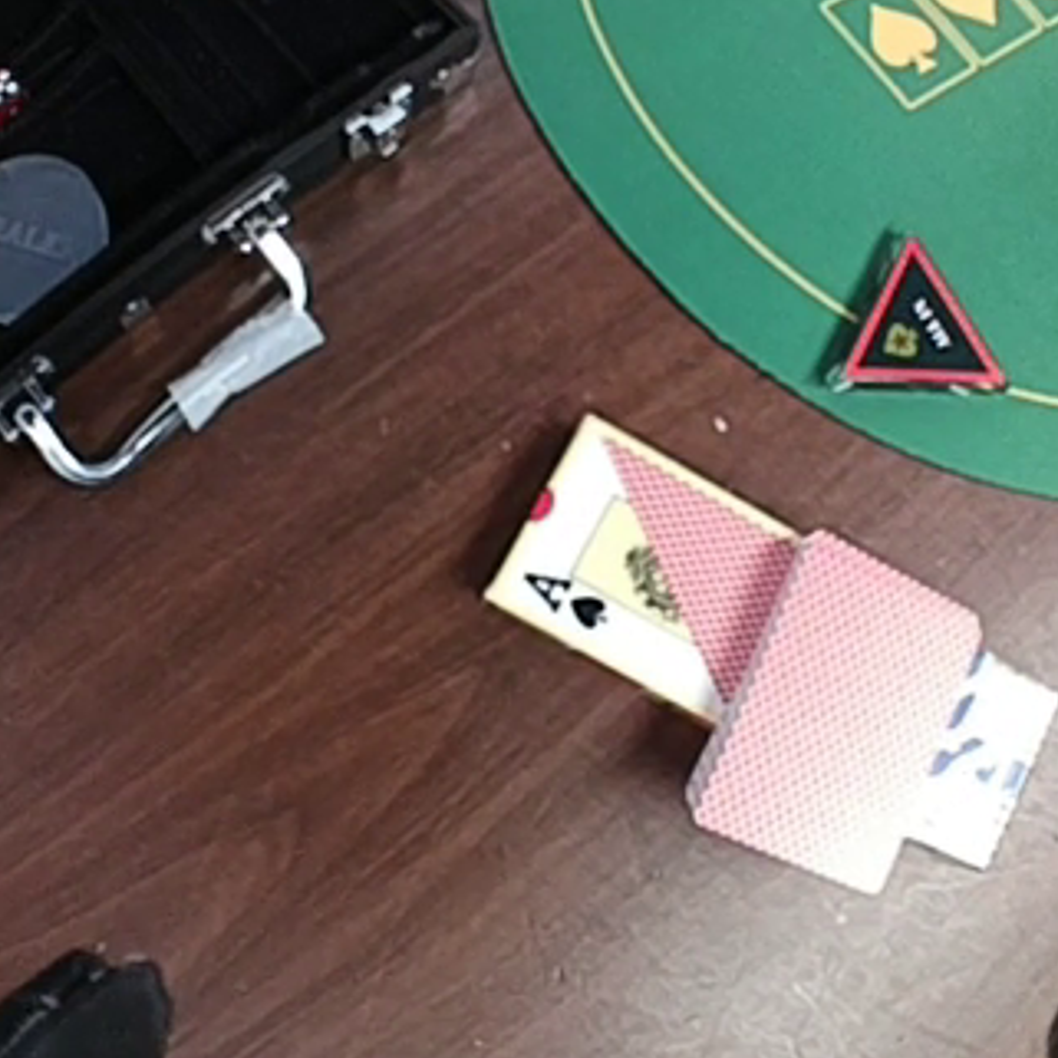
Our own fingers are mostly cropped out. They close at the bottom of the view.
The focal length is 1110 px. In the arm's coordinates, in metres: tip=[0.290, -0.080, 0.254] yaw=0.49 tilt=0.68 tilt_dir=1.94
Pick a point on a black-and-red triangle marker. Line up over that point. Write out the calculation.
Black-and-red triangle marker: pixel (921, 344)
Spot straight below the gripper: (509, 831)
Error right in the image ≈ 0.138 m
Error up in the image ≈ 0.161 m
Image right, in the arm's axes = (cos(yaw), sin(yaw)) = (cos(0.49), sin(0.49)) = (0.882, 0.471)
Image up, in the arm's axes = (-sin(yaw), cos(yaw)) = (-0.471, 0.882)
Move = error right · image right + error up · image up = 0.138 · (0.882, 0.471) + 0.161 · (-0.471, 0.882) = (0.046, 0.207) m
New position = tip + move = (0.290, -0.080) + (0.046, 0.207) = (0.336, 0.127) m
Length of the move = √(0.046² + 0.207²) = 0.212 m
Lined up before the move (within 0.02 m)? 0.212 ≥ 0.02, so no
